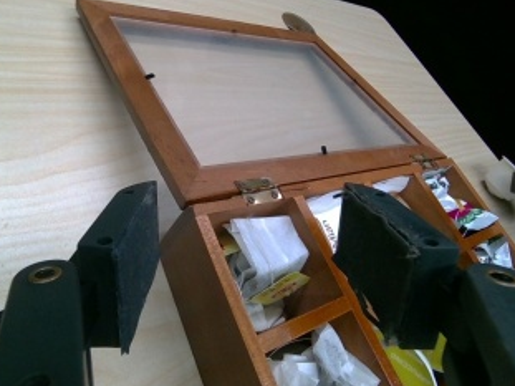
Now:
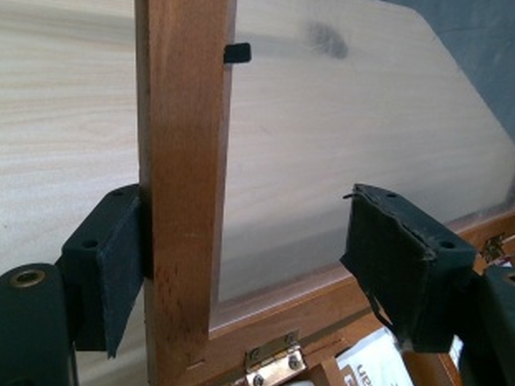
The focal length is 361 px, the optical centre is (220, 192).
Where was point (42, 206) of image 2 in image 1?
[89, 115]
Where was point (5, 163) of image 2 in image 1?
[62, 86]
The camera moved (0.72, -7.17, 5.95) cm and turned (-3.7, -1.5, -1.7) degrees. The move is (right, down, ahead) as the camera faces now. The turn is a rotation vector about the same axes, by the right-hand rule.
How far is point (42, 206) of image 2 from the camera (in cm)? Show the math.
Match in image 1: (89, 115)
Lens distortion: small
Without the rotation = (89, 115) rotated by (3.7, 1.5, 1.7) degrees = (100, 87)
Disparity in y = 87 - 206 = -119 px
Pixels from centre = 87 - 192 = -105 px
Depth = (focal length × move down - pixels from centre × move ahead) / disparity = (361 × (-7.17) - (-105) × 5.95) / (-119) = (-2588.37 - (-624.75)) / (-119) = -1963.62 / (-119) = 16.5 cm
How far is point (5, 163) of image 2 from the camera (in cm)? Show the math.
Match in image 1: (62, 86)
Lens distortion: small
Without the rotation = (62, 86) rotated by (3.7, 1.5, 1.7) degrees = (73, 57)
Disparity in y = 57 - 163 = -106 px
Pixels from centre = 57 - 192 = -135 px
Depth = (focal length × move down - pixels from centre × move ahead) / disparity = (361 × (-7.17) - (-135) × 5.95) / (-106) = (-2588.37 - (-803.25)) / (-106) = -1785.12 / (-106) = 16.8 cm
